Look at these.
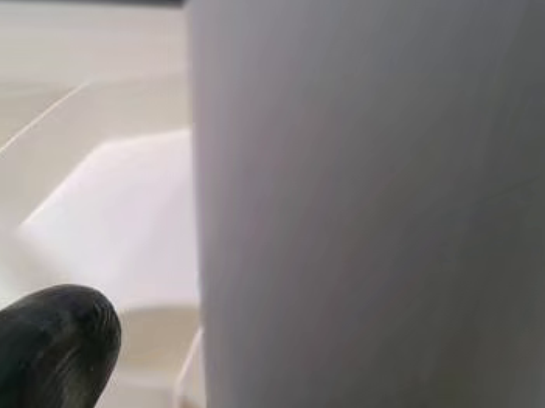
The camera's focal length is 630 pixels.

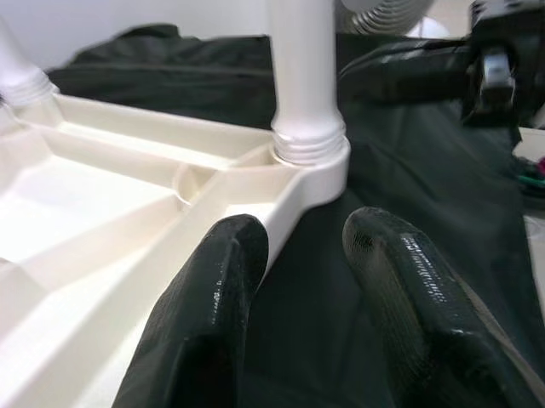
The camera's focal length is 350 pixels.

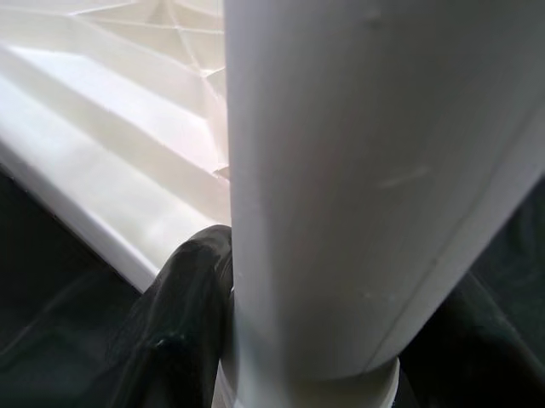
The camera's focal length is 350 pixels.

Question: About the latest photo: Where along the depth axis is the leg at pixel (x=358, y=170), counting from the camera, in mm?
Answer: 53

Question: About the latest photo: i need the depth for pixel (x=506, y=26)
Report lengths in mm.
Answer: 43

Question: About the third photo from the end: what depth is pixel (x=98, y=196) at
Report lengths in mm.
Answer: 276

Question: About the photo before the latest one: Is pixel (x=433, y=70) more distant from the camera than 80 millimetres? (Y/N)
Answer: Y

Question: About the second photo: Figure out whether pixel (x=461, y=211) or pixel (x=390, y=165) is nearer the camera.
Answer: pixel (x=461, y=211)

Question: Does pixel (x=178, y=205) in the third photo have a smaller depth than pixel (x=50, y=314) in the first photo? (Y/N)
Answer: N

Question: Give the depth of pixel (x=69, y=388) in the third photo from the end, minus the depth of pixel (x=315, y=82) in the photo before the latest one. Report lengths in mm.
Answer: -137

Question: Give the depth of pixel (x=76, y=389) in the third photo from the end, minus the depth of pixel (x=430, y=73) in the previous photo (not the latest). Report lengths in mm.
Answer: -97

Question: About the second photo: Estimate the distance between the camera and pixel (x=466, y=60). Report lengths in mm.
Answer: 168

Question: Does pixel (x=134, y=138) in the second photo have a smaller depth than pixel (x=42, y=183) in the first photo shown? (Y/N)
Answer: N

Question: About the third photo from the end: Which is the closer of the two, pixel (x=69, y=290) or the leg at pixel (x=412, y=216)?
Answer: leg at pixel (x=412, y=216)

